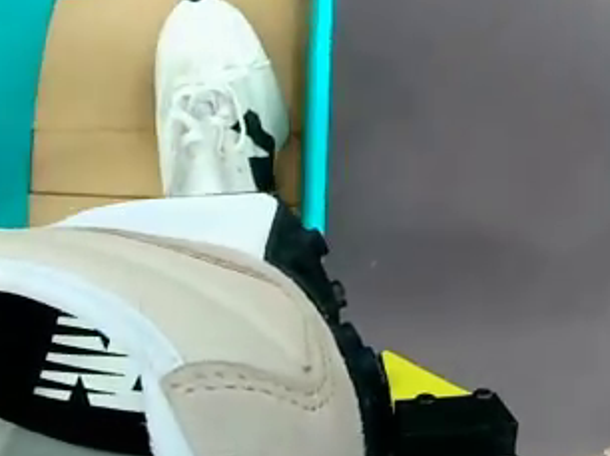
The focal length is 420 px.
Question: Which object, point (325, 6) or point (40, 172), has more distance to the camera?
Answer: point (40, 172)

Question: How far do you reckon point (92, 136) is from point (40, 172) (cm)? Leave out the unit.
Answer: 7.2

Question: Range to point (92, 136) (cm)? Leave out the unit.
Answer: 36.8

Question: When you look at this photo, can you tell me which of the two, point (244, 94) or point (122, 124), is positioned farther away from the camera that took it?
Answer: point (122, 124)

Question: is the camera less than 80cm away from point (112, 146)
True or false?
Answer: true

